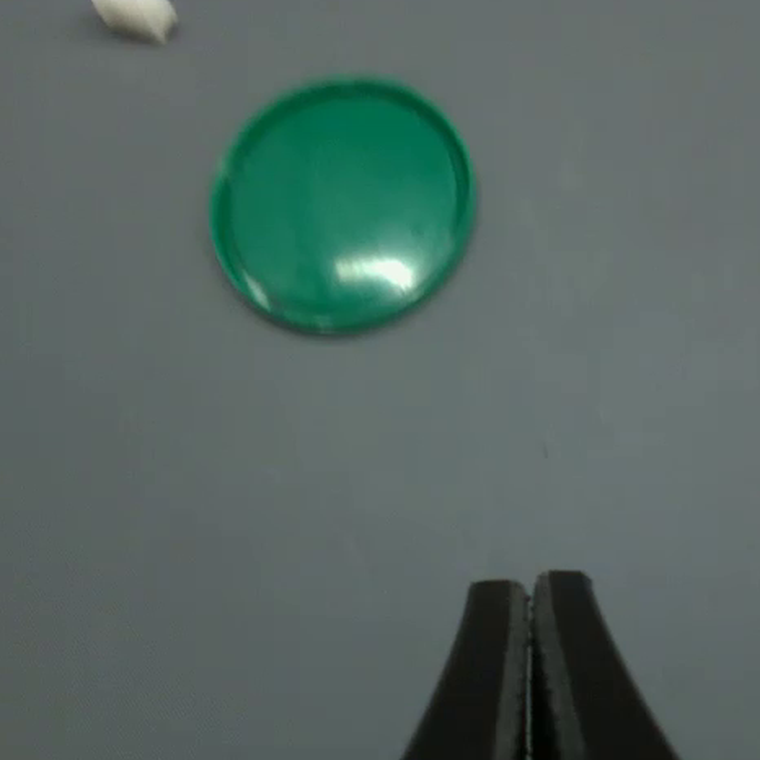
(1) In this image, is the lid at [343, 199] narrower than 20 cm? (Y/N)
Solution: Y
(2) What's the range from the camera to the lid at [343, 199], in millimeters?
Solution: 316 mm
